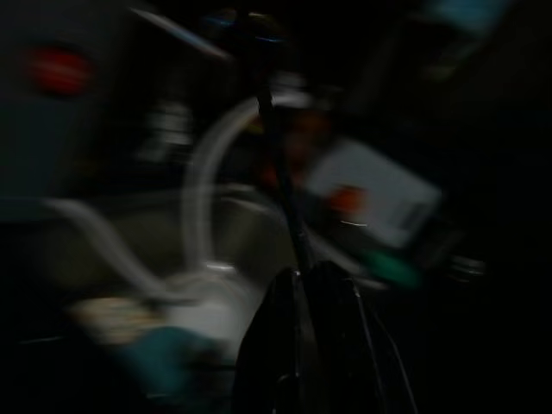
Tell me the distance between the camera and pixel (320, 268). Report lengths in cm. Reply in plain English.
Answer: The distance from the camera to pixel (320, 268) comes out to 9.6 cm.
Tell me the distance between the camera and pixel (215, 310). Report lengths in cm. Reply in plain English.
Answer: The distance from the camera to pixel (215, 310) comes out to 61.3 cm.
Tell me the distance between the camera and pixel (187, 323). Report lengths in cm. Reply in plain English.
Answer: The distance from the camera to pixel (187, 323) comes out to 57.8 cm.
Tell me the distance between the camera and pixel (297, 294). Report lengths in cm. Reply in plain English.
Answer: The distance from the camera to pixel (297, 294) comes out to 9.1 cm.
Tell me the distance between the camera and pixel (196, 342). Report lengths in cm. Reply in plain English.
Answer: The distance from the camera to pixel (196, 342) comes out to 55.2 cm.
